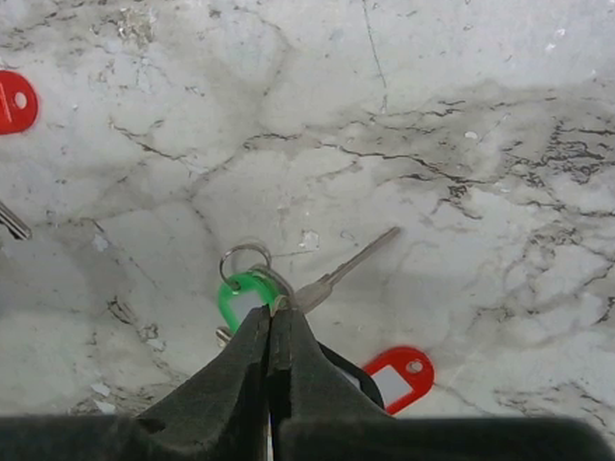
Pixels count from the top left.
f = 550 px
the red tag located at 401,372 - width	21 mm
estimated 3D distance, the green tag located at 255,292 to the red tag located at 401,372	60 mm
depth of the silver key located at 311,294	199 mm
